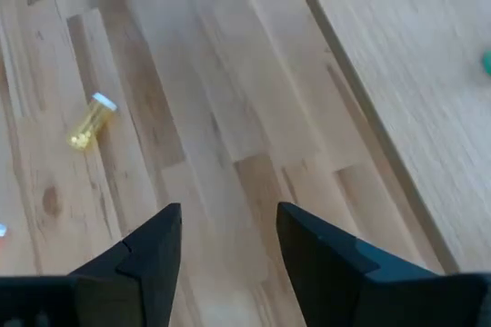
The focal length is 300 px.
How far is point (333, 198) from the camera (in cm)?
29.3
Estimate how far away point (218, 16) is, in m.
0.35
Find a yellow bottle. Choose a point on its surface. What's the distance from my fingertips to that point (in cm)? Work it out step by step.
Where the fingertips would meet: at (234, 213), depth ≈ 10.9 cm
Yellow bottle: at (102, 105), depth ≈ 31.5 cm
Forward = object depth − fingertip depth = 31.5 − 10.9 = 20.6 cm
Right of the fingertips ≈ -12.2 cm
Down from the fingertips ≈ -8.0 cm
Straight-line distance = √(forward² + right² + down²) = √(20.6² + (-12.2)² + (-8.0)²) = 25.2 cm
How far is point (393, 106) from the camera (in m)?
0.16
